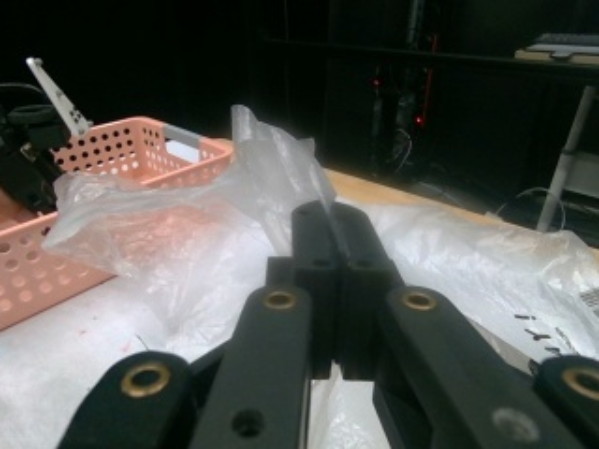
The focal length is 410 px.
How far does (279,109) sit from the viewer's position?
157.8cm

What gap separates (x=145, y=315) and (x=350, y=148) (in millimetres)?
1523

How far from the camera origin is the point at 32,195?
1.170ft

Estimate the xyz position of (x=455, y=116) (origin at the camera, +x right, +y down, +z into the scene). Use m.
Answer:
(0.692, -0.477, 1.810)

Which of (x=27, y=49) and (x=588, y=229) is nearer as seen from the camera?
(x=27, y=49)

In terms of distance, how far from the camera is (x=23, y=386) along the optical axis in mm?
268

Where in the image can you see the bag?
(180, 246)

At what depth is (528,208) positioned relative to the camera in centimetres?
162.9

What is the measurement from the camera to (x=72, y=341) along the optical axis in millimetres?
302

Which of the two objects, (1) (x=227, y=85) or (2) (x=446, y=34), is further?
(2) (x=446, y=34)

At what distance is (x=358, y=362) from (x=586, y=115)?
5.205 feet

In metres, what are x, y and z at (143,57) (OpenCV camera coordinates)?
(-0.486, -0.521, 1.252)

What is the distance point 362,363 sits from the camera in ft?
0.270

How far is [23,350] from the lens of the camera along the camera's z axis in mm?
295

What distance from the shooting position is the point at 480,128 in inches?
67.99

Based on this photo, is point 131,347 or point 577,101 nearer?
point 131,347

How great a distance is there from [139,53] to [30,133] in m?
1.032

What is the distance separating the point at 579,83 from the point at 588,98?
1.864ft
